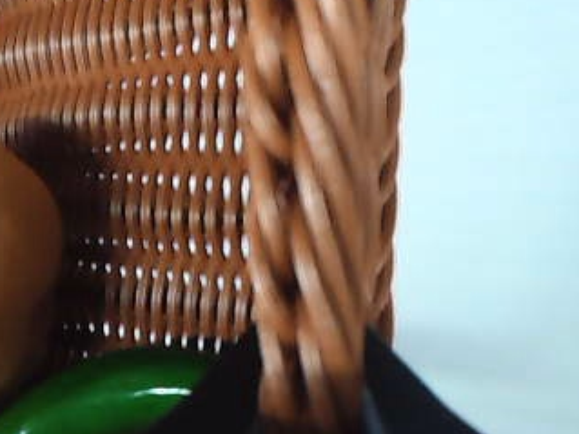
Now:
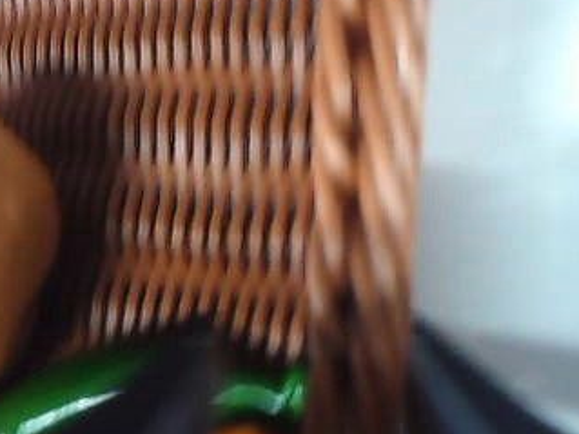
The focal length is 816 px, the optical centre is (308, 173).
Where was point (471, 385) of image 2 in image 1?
on the gripper
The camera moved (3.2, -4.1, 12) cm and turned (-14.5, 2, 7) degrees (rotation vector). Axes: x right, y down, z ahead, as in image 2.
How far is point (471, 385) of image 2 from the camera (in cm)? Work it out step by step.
Same point in image 1: it moves with the camera, so can't triangulate
Depth ~ 10.3 cm
